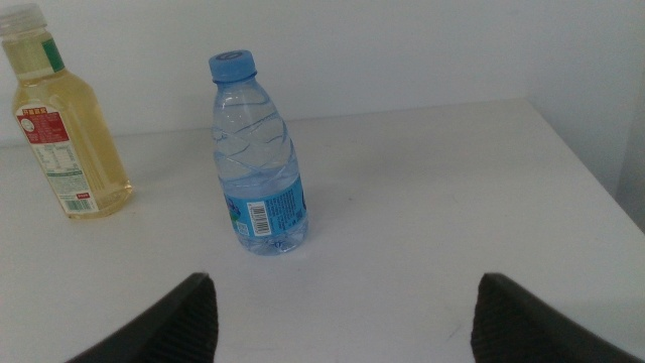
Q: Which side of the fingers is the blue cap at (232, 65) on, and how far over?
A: 7.0 cm to the left
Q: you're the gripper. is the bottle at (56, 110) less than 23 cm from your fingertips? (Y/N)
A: N
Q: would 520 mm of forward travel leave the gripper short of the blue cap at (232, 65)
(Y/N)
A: N
